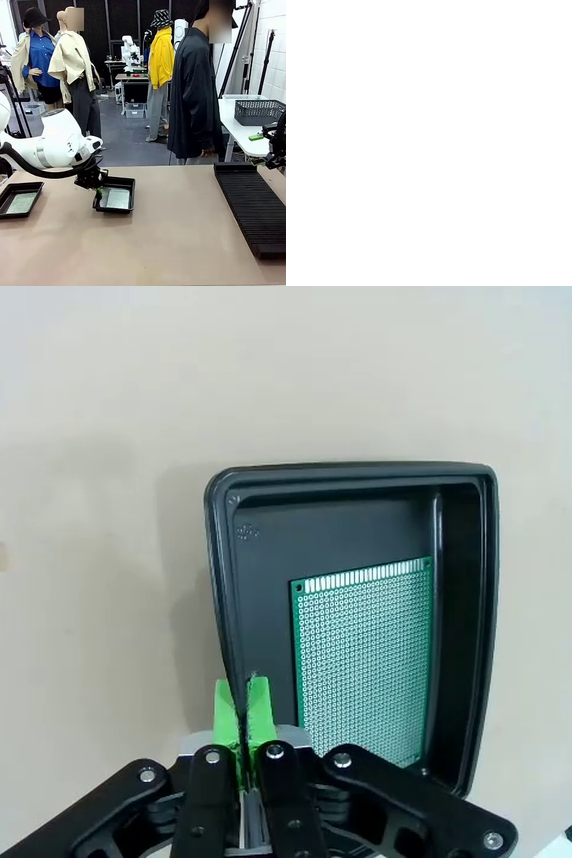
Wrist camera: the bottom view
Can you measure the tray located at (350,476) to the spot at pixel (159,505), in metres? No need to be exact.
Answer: approximately 0.08 metres
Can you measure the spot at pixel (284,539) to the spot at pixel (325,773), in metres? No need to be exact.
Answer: approximately 0.09 metres
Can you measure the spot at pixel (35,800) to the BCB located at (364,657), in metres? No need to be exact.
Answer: approximately 0.17 metres
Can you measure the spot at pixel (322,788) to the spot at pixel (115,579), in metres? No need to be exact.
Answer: approximately 0.12 metres
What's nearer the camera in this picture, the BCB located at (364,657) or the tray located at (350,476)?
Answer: the tray
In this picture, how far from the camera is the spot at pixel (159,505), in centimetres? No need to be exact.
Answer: approximately 17 centimetres
